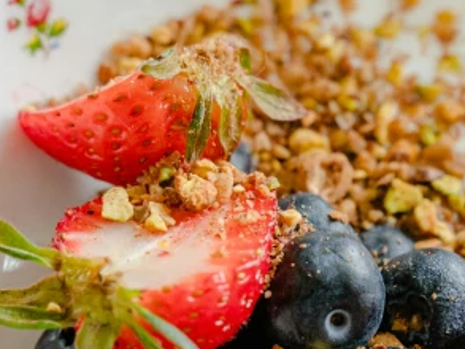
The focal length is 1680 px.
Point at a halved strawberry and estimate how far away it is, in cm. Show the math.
Location: (159, 113)
Opposite edges: (38, 145), (270, 84)
Apparent size = √((270 − 38)² + (145 − 84)²) = 240 px
Physical size ≈ 3.0 cm
Distance = focal length × physical size / apparent size = 1680 × 3.0 / 240 = 21.0 cm
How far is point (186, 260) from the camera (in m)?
0.198
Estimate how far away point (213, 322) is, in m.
0.198
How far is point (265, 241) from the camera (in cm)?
20.2
